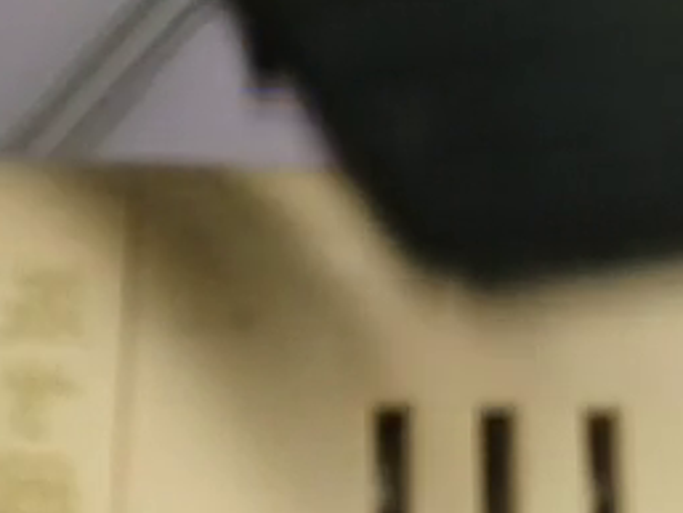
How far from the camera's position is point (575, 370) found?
0.255 ft

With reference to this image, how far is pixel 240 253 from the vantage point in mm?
79

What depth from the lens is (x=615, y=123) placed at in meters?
0.05

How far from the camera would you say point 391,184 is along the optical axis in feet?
0.18

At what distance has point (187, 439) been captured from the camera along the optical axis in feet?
0.24

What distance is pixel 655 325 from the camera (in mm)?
79

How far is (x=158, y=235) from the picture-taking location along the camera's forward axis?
3.11 inches

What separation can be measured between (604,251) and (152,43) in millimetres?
790

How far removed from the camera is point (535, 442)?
0.08 metres

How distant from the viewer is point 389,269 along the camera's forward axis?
0.258ft

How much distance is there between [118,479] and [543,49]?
0.116ft

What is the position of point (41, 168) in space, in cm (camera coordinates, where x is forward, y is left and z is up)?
(8.1, 1.8, 0.5)

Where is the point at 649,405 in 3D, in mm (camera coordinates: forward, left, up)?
(78, -18, -9)

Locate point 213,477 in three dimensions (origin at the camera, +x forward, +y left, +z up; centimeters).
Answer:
(7.4, 0.7, -1.2)

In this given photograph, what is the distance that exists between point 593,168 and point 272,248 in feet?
0.10
